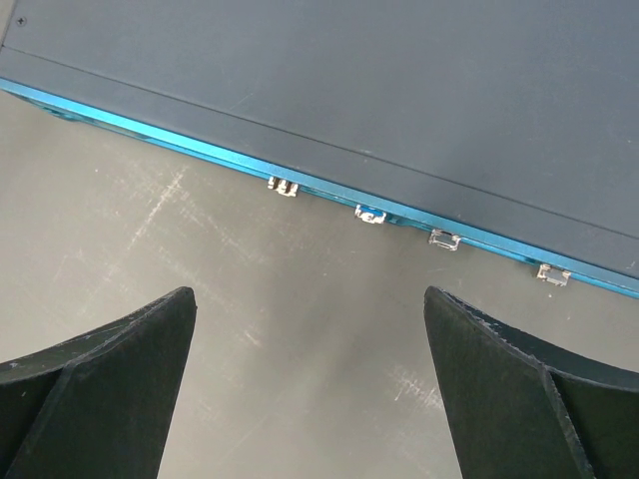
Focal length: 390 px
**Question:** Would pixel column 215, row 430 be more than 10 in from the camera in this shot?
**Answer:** no

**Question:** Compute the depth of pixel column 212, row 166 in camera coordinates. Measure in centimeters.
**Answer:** The camera is 22.2 cm from pixel column 212, row 166.

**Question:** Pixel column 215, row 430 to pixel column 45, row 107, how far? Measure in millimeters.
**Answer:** They're about 201 mm apart.

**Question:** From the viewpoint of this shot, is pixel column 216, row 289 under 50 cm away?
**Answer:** yes

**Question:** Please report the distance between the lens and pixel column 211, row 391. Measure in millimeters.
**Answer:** Approximately 216 mm.

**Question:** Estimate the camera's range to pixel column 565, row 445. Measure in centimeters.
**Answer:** I'd say 6.6 cm.

